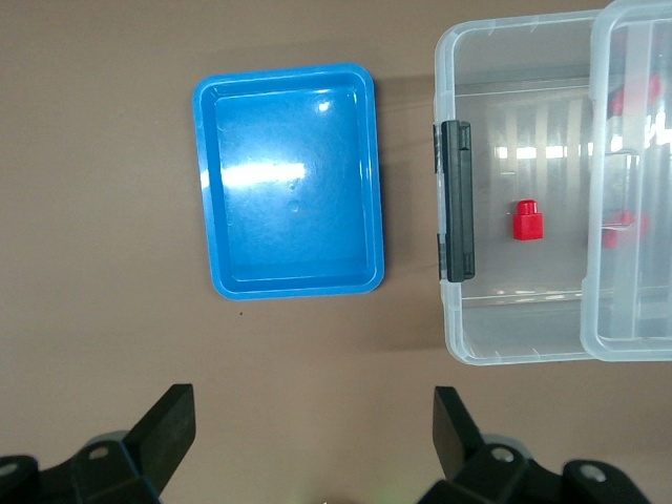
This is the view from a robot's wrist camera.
longest side of the block (cm): 6.0
